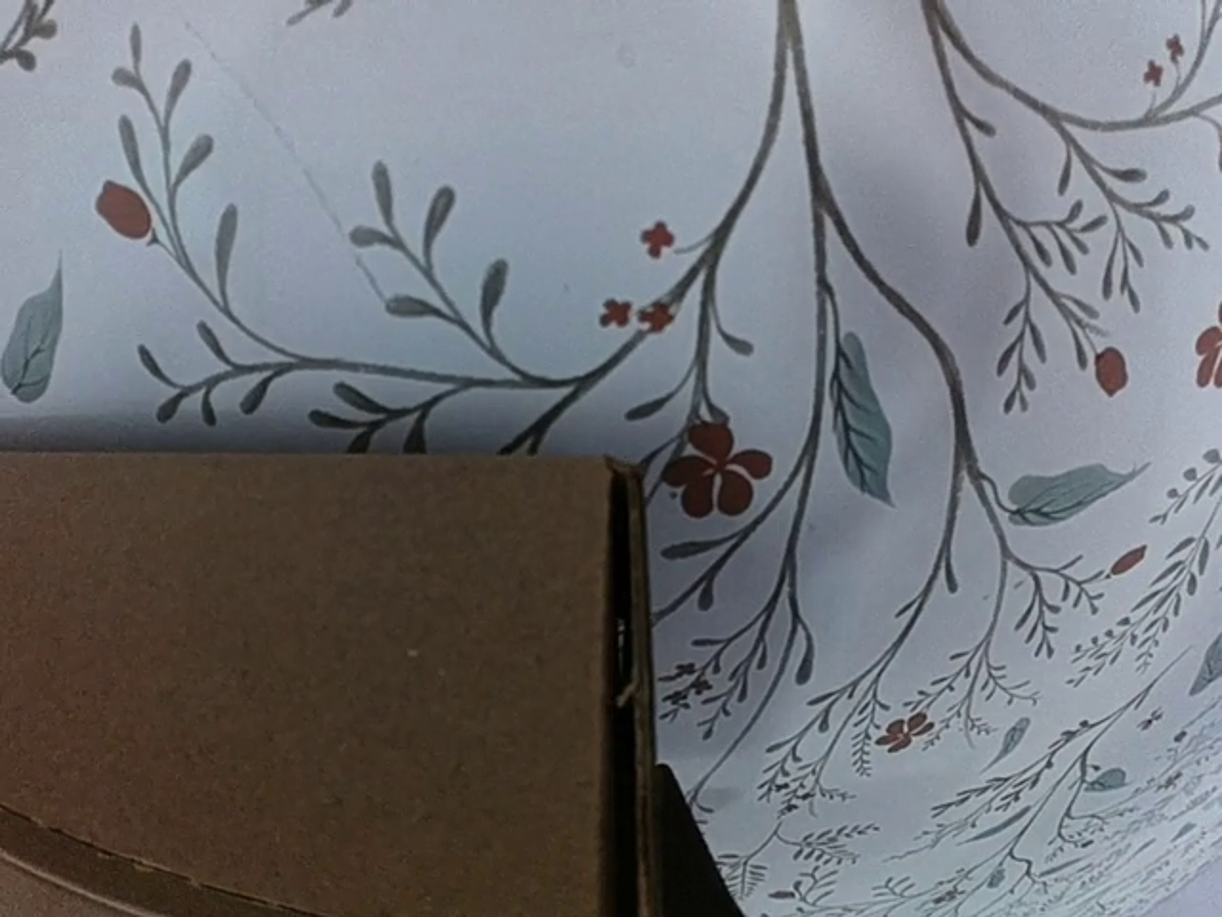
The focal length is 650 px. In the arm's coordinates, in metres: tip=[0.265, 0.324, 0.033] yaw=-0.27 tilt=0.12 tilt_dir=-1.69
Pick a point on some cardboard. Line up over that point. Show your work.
Cardboard: at (346, 686)
Going straight down, the gripper lands at: (616, 675)
Error right in the image ≈ -0.024 m
Error up in the image ≈ 0.050 m
Image right, in the arm's axes = (cos(yaw), sin(yaw)) = (cos(-0.27), sin(-0.27)) = (0.964, -0.267)
Image up, in the arm's axes = (-sin(yaw), cos(yaw)) = (0.267, 0.964)
Move = error right × image right + error up × image up = -0.024 × (0.964, -0.267) + 0.050 × (0.267, 0.964) = (-0.010, 0.055) m
Target = tip + move = (0.265, 0.324) + (-0.010, 0.055) = (0.255, 0.379) m
Length of the move = √((-0.010)² + 0.055²) = 0.056 m
Lined up before the move (within 0.02 m)? 0.056 ≥ 0.02, so no
